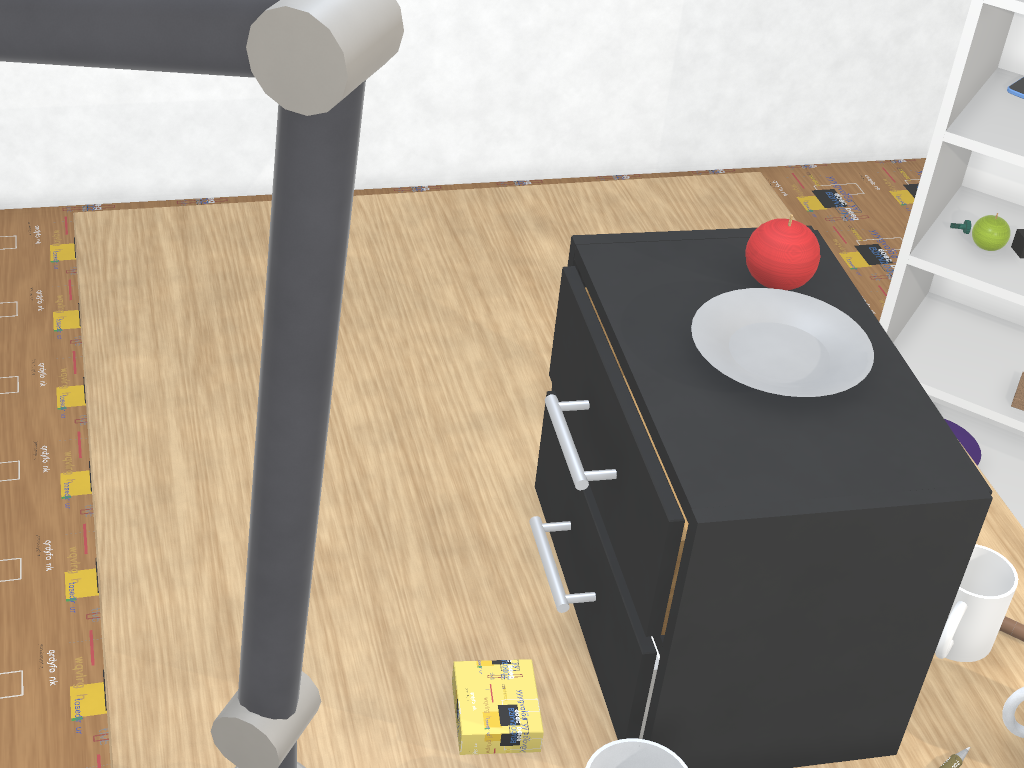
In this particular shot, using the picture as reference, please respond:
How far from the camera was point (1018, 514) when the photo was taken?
2.835 meters

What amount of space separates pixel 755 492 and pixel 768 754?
279 millimetres

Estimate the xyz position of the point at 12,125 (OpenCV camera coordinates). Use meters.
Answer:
(-1.070, -0.554, 3.269)

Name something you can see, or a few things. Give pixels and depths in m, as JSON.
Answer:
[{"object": "plate", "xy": [782, 342], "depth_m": 1.241}, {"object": "box", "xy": [496, 707], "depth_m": 1.264}]

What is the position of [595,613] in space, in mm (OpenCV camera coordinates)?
(71, 196, 1305)

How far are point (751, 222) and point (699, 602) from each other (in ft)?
3.080

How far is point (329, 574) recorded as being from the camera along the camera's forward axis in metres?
1.405

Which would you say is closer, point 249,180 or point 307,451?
point 307,451

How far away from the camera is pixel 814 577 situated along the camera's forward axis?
1.128 metres

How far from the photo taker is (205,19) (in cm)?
76.6

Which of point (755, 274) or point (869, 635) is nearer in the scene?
point (869, 635)

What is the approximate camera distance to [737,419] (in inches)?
45.78

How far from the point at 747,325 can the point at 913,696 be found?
1.090 feet

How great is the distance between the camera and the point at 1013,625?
141.0cm

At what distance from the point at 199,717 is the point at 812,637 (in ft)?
1.655

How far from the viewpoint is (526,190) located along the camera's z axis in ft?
6.495

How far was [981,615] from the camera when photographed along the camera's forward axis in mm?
1349

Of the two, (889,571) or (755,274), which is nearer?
(889,571)
